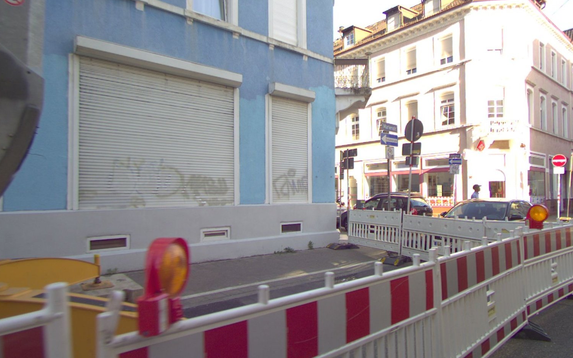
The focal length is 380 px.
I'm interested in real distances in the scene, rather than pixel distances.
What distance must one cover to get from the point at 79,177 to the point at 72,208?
0.54 m

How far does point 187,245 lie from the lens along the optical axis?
25.3 ft

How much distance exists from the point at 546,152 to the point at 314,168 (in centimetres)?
1969

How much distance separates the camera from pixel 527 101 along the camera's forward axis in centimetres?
2085

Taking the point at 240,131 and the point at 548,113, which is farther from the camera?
the point at 548,113

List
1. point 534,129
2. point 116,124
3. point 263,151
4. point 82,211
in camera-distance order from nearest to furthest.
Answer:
1. point 82,211
2. point 116,124
3. point 263,151
4. point 534,129

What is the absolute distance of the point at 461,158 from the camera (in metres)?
18.9

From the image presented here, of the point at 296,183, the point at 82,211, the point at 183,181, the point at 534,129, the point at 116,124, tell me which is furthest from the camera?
the point at 534,129

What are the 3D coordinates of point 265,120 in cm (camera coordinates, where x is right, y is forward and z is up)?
(-51, 929, 138)

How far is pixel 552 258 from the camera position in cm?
875

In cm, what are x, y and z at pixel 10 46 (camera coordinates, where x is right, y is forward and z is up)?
(-209, 289, 96)

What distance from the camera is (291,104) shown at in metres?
9.75

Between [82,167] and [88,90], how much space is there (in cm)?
132

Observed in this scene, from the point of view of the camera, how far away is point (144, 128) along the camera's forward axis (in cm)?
736

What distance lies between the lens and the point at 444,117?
73.7 feet

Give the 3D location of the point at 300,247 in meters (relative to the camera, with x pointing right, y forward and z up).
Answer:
(0.36, 9.73, -1.71)

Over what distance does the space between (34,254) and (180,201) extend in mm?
2614

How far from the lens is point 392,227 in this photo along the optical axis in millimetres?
8984

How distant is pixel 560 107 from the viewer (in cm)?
2540

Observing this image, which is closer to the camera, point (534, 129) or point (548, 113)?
point (534, 129)

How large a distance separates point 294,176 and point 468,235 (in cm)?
433

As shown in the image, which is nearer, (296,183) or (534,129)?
(296,183)

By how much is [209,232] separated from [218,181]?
1.11m
